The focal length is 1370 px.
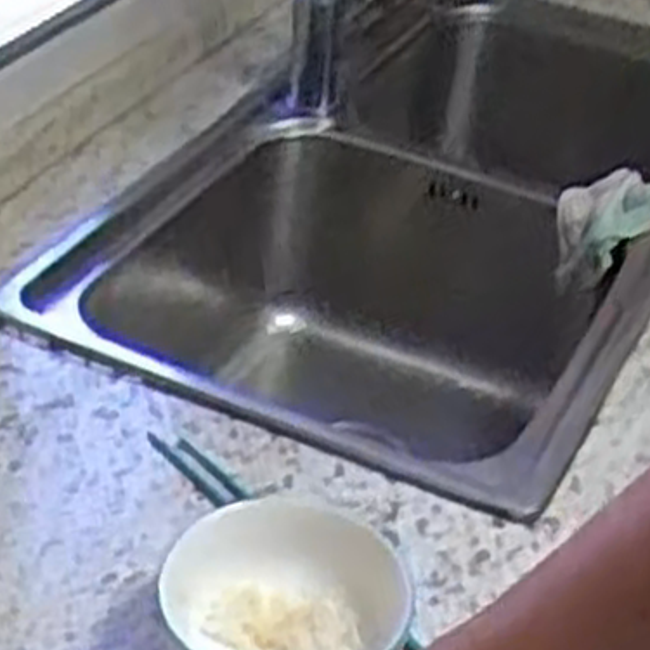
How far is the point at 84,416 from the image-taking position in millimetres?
849

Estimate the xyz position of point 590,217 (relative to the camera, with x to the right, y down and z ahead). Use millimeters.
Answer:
(213, -86, 1107)

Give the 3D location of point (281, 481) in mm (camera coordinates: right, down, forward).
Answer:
(-26, 94, 825)

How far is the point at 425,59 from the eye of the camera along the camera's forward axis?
134.4 centimetres

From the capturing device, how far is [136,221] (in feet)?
3.46

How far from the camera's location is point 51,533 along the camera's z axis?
0.77 meters

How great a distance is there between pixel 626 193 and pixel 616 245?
5.6cm

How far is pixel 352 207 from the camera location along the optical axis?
1.25m

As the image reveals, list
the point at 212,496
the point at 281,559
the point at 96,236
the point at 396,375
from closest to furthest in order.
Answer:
the point at 281,559 → the point at 212,496 → the point at 96,236 → the point at 396,375

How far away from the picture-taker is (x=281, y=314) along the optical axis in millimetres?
1242

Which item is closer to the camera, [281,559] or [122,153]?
[281,559]

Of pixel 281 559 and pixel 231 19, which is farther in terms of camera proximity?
pixel 231 19

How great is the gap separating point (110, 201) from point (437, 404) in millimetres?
346

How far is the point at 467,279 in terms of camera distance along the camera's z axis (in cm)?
132.0

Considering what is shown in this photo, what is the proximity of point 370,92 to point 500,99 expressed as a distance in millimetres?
186

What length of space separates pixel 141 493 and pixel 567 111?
0.79 m

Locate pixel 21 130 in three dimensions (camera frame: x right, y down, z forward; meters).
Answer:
(-0.231, -0.147, 1.053)

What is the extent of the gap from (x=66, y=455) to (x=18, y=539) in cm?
7.4

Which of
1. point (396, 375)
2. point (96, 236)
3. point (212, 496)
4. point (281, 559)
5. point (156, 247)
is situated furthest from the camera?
point (396, 375)

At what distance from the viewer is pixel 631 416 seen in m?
0.90

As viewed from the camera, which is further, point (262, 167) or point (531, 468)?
point (262, 167)

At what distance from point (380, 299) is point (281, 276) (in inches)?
4.31

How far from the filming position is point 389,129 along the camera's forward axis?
130.6 centimetres
